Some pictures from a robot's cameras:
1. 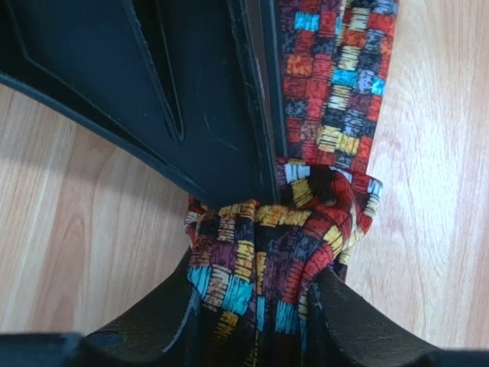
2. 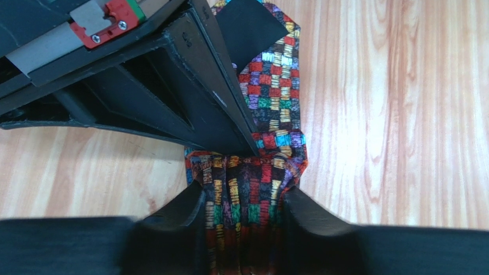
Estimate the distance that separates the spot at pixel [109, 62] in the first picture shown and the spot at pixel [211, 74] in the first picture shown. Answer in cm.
Approximately 2.2 centimetres.
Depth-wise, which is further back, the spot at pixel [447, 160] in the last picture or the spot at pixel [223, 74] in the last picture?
The spot at pixel [447, 160] in the last picture is further.
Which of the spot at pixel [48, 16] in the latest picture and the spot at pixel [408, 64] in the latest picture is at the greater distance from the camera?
The spot at pixel [408, 64] in the latest picture, by depth.
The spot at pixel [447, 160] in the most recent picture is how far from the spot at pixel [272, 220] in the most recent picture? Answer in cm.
Just about 12.4 centimetres.
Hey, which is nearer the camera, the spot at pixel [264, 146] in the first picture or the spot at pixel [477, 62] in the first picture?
The spot at pixel [264, 146] in the first picture is in front.
